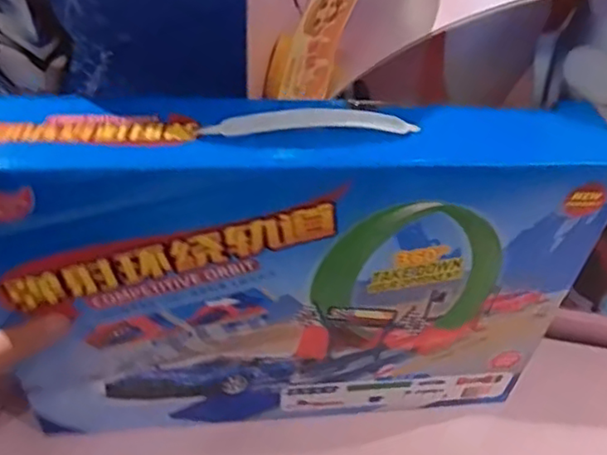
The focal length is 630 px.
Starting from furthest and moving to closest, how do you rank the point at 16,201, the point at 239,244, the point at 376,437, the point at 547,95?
the point at 376,437 → the point at 547,95 → the point at 239,244 → the point at 16,201

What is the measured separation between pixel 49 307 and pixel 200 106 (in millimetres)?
158

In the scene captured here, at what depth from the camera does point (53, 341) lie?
0.417 m

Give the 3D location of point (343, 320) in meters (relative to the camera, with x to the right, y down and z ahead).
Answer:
(0.029, 0.066, 0.445)

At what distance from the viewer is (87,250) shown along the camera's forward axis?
1.223 feet

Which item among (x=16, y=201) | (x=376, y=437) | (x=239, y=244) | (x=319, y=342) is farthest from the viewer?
(x=376, y=437)

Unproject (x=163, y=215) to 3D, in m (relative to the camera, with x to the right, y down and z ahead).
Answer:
(-0.079, -0.007, 0.363)

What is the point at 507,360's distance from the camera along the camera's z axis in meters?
0.512

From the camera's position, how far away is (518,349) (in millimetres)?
504

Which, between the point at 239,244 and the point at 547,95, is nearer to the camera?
the point at 239,244

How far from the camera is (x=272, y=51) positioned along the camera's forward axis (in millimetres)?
523

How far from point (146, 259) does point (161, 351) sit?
0.096 meters

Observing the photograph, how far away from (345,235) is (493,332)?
172 mm

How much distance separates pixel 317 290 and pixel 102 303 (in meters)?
0.138

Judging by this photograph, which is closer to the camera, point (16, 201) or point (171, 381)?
point (16, 201)

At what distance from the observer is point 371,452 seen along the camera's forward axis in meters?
0.520

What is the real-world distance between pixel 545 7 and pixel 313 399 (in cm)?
34.3

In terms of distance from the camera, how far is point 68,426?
51.0 centimetres

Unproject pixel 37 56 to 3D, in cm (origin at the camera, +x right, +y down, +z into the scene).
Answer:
(-19.7, -12.7, 47.9)

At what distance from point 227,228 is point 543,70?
232 millimetres

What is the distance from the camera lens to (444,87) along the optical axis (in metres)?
0.433

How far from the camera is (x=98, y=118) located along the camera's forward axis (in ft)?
1.198
